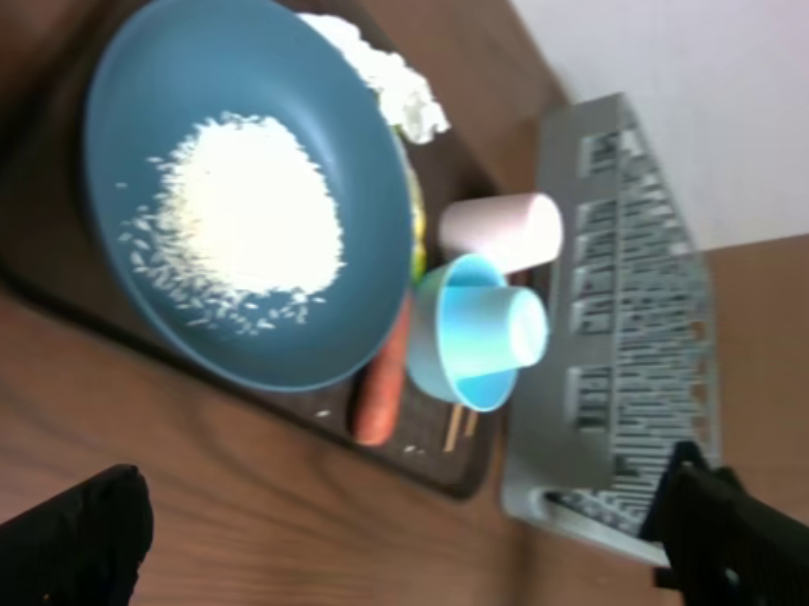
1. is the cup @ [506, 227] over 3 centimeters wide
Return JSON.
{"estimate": true}
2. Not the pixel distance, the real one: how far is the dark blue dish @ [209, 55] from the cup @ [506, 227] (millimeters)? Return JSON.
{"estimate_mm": 249}
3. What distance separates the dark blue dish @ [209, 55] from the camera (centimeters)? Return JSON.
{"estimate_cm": 30}
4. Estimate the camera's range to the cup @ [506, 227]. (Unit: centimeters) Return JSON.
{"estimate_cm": 44}
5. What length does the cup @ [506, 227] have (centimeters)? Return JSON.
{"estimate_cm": 10}
